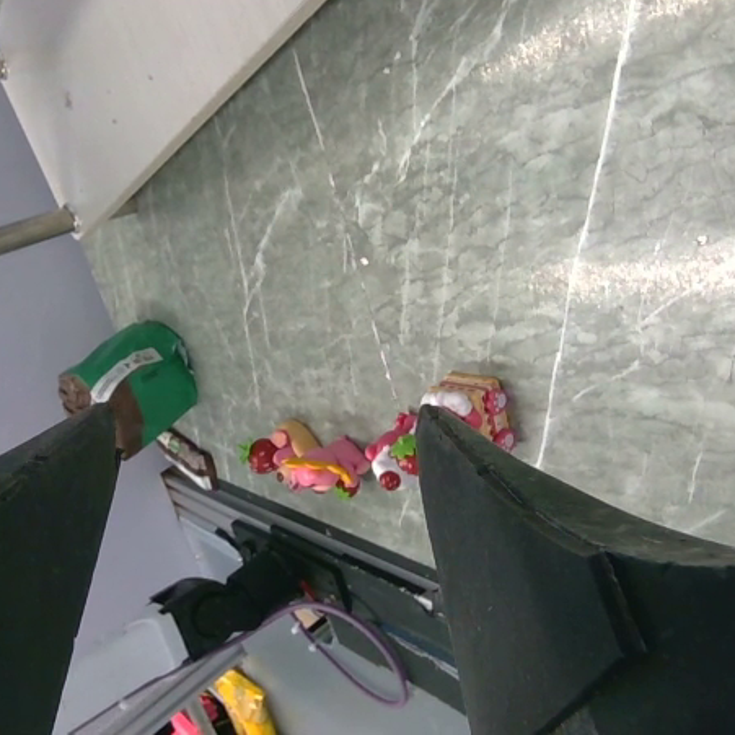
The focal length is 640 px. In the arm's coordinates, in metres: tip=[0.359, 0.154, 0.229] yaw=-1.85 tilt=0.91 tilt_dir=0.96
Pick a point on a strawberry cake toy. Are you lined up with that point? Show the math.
Strawberry cake toy: at (305, 465)
Spot straight below the gripper: (683, 192)
Error right in the picture: about -0.168 m
Error up in the picture: about -0.258 m
Picture right, in the arm's axes = (cos(yaw), sin(yaw)) = (cos(-1.85), sin(-1.85)) = (-0.276, -0.961)
Picture up, in the arm's axes = (-sin(yaw), cos(yaw)) = (0.961, -0.276)
Move = error right * picture right + error up * picture up = -0.168 * (-0.276, -0.961) + (-0.258) * (0.961, -0.276) = (-0.202, 0.233) m
Goal = tip + move = (0.359, 0.154) + (-0.202, 0.233) = (0.157, 0.387) m
Length of the move = sqrt((-0.202)^2 + 0.233^2) = 0.308 m
Lined up (within 0.02 m)? 0.308 >= 0.02, so no
